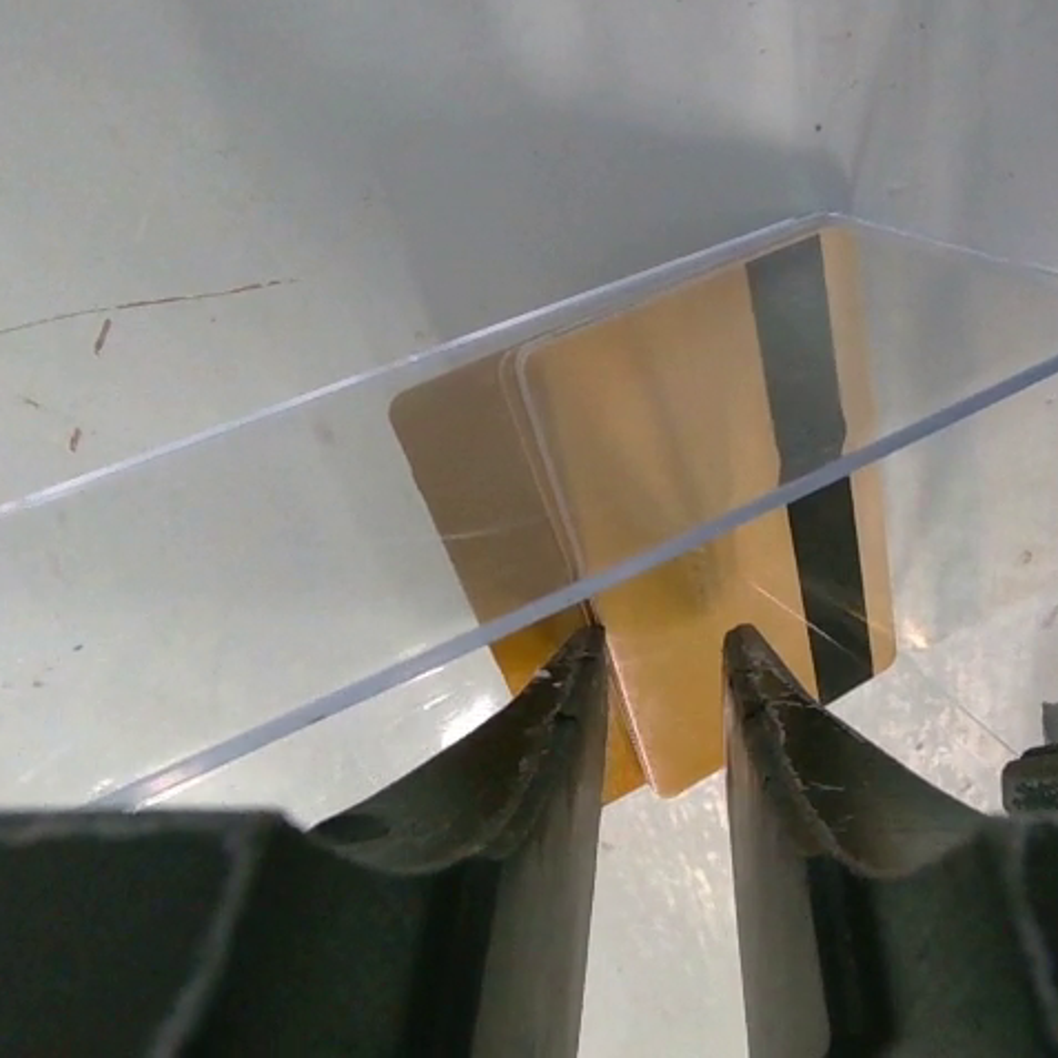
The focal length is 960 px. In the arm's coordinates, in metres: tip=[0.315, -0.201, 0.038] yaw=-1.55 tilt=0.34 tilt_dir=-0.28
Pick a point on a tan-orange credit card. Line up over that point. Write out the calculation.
Tan-orange credit card: at (628, 426)
Where the gripper would land: (659, 632)
Error right in the picture ≈ -0.003 m
Error up in the picture ≈ 0.033 m
Picture right, in the arm's axes = (cos(yaw), sin(yaw)) = (cos(-1.55), sin(-1.55)) = (0.021, -1.000)
Picture up, in the arm's axes = (-sin(yaw), cos(yaw)) = (1.000, 0.021)
Move = error right × picture right + error up × picture up = -0.003 × (0.021, -1.000) + 0.033 × (1.000, 0.021) = (0.033, 0.004) m
New position = tip + move = (0.315, -0.201) + (0.033, 0.004) = (0.348, -0.197) m
Distance to move = √(0.033² + 0.004²) = 0.033 m
Lined up before moving (within 0.02 m)? 0.033 ≥ 0.02, so no
